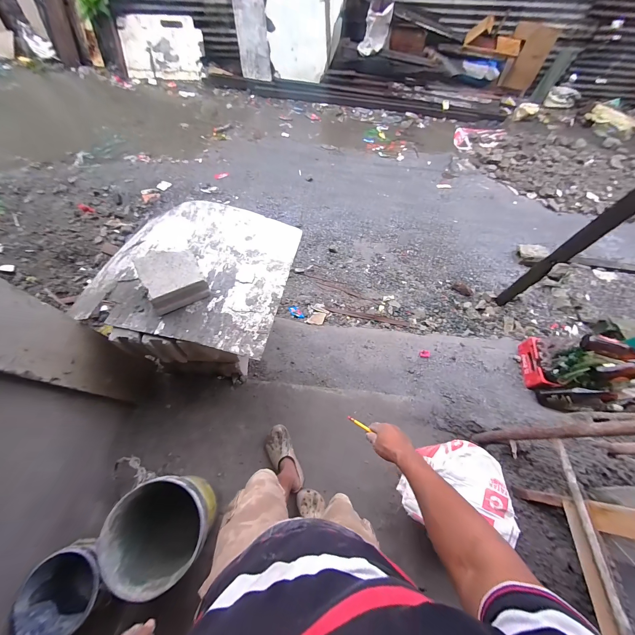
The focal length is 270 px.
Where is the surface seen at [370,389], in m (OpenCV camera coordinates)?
(0.311, 0.419, 1.556)

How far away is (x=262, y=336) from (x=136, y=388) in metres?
0.798

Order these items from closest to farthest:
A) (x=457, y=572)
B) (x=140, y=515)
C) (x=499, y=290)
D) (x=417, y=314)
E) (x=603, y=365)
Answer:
(x=457, y=572) < (x=140, y=515) < (x=603, y=365) < (x=417, y=314) < (x=499, y=290)

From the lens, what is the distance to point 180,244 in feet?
3.852

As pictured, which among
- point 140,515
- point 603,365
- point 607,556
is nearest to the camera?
point 607,556

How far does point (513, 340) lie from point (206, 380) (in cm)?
200.5

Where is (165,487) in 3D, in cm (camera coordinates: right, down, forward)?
(-67.6, 75.6, 118.7)

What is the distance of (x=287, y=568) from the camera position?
306 mm

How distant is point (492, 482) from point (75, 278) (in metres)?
3.010

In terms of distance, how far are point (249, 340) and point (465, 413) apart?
1177 mm

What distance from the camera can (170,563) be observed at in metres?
1.108

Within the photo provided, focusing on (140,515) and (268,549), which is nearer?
(268,549)

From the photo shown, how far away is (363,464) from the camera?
127.8 centimetres

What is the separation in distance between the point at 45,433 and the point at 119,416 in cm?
25.1

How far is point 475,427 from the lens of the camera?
130.8 cm

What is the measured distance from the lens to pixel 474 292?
2215 mm

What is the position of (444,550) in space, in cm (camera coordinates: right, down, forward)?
(17.7, 32.5, 37.3)

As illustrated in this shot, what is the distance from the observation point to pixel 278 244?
4.185 feet

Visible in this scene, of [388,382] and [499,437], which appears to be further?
[388,382]

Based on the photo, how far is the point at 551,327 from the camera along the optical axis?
6.590ft

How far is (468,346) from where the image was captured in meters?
1.721

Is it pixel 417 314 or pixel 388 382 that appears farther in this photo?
pixel 417 314

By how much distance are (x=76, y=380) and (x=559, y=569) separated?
6.400 feet
